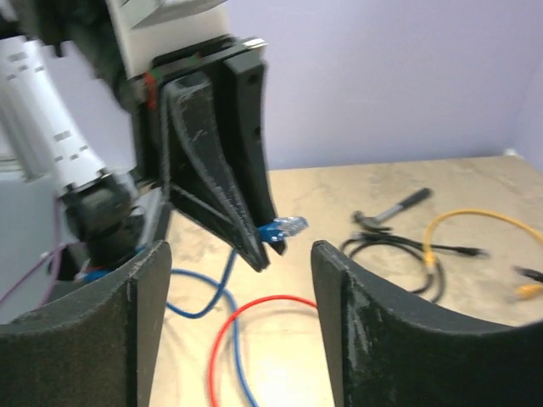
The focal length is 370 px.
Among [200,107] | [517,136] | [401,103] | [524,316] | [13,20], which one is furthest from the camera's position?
[517,136]

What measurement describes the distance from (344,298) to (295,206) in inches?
22.30

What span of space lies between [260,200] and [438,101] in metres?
0.660

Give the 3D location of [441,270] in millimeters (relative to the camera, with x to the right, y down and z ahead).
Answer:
(242, 95, 541)

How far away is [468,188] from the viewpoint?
70.2cm

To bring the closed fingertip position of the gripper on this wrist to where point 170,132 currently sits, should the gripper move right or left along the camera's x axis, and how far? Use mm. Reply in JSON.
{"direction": "left", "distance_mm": 40}

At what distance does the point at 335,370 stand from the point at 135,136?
0.539 ft

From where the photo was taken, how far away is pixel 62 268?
0.556 meters

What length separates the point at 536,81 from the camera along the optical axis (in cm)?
74.4

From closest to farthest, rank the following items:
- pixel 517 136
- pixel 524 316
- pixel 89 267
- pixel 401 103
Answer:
1. pixel 524 316
2. pixel 89 267
3. pixel 401 103
4. pixel 517 136

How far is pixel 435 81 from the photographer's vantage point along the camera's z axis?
0.731 metres

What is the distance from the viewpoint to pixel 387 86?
2.384 ft

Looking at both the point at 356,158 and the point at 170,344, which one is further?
the point at 356,158

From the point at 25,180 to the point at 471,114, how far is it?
0.950m

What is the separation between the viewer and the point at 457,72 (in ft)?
2.376

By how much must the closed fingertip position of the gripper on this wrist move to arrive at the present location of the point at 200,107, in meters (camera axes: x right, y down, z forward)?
(-0.022, -0.075, 0.032)

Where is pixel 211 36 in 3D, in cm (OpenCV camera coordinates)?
(-3.1, -8.5, 18.7)

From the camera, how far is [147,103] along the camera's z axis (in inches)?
7.30

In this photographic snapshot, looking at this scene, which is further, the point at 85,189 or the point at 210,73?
the point at 85,189

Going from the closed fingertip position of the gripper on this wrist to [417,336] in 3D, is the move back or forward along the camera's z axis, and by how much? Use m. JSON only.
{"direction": "back", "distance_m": 0.085}

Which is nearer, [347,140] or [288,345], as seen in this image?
[288,345]

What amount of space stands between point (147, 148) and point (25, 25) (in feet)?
0.469

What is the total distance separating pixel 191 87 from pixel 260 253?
0.104 metres

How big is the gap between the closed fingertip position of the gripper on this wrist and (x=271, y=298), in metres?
0.347

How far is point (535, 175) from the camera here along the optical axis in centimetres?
73.0

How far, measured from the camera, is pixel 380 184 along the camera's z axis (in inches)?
28.35

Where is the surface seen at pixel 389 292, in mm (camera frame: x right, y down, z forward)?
(30, 22, 95)
